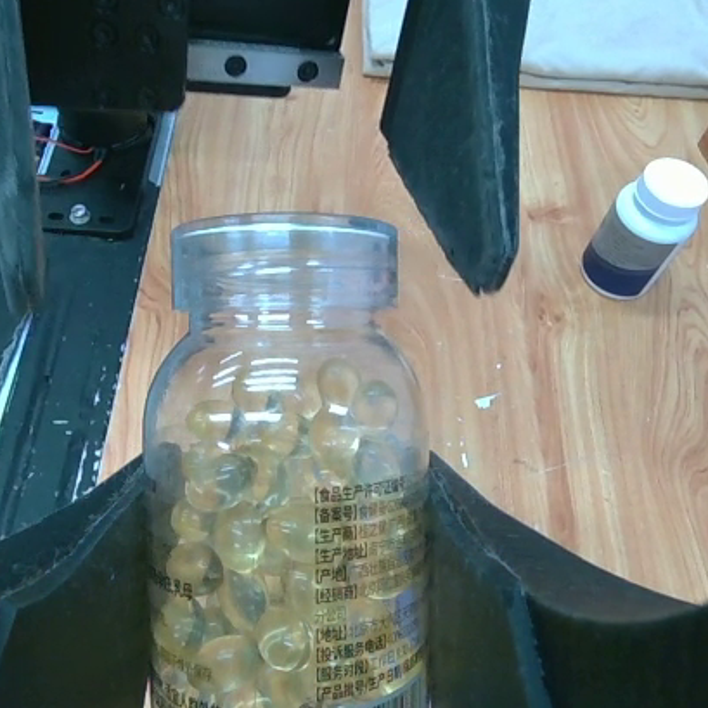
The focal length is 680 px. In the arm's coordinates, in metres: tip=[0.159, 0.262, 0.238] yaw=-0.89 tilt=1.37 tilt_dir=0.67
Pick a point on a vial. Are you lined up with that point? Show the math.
Vial: at (651, 218)
Where the gripper would land if lowered straight down: (292, 466)
Offset right in the picture ≈ 0.215 m
Offset up in the picture ≈ 0.222 m
Picture right, in the arm's axes = (cos(yaw), sin(yaw)) = (cos(-0.89), sin(-0.89)) = (0.629, -0.777)
Picture up, in the arm's axes = (-sin(yaw), cos(yaw)) = (0.777, 0.629)
Move = offset right × picture right + offset up × picture up = 0.215 × (0.629, -0.777) + 0.222 × (0.777, 0.629) = (0.308, -0.027) m
New position = tip + move = (0.159, 0.262) + (0.308, -0.027) = (0.467, 0.235) m
Distance to move = √(0.308² + (-0.027)²) = 0.309 m
Lined up (within 0.02 m)? 0.309 ≥ 0.02, so no
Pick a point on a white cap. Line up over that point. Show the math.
White cap: at (670, 187)
Where the gripper would land if lowered straight down: (292, 466)
Offset right in the picture ≈ 0.220 m
Offset up in the picture ≈ 0.231 m
Picture right, in the arm's axes = (cos(yaw), sin(yaw)) = (cos(-0.89), sin(-0.89)) = (0.629, -0.777)
Picture up, in the arm's axes = (-sin(yaw), cos(yaw)) = (0.777, 0.629)
Move = offset right × picture right + offset up × picture up = 0.220 × (0.629, -0.777) + 0.231 × (0.777, 0.629) = (0.318, -0.026) m
New position = tip + move = (0.159, 0.262) + (0.318, -0.026) = (0.477, 0.236) m
Distance to move = √(0.318² + (-0.026)²) = 0.319 m
Lined up before moving (within 0.02 m)? 0.319 ≥ 0.02, so no
